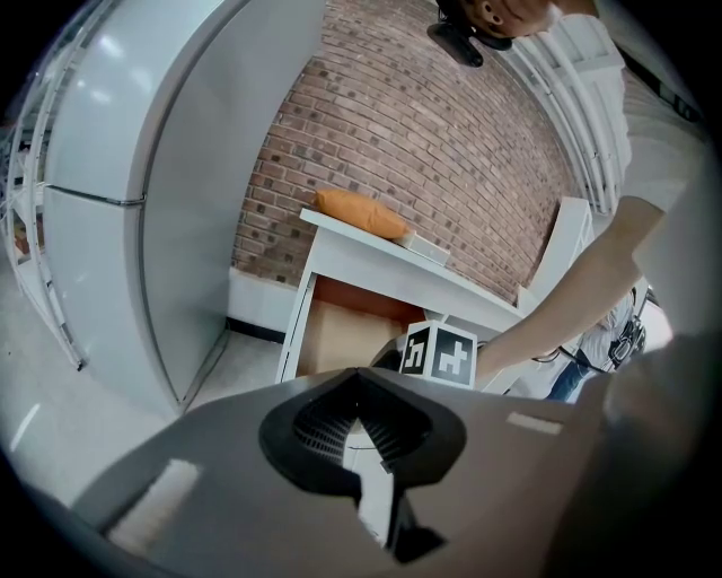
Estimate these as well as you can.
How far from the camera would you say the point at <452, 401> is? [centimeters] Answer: 6.0 cm.
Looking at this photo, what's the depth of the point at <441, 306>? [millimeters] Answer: 352 mm.
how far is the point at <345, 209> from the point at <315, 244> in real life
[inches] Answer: 15.9 in.
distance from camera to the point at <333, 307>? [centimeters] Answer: 42.6 cm.
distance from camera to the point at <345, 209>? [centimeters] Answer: 59.5 cm.
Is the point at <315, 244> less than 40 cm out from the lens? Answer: Yes.
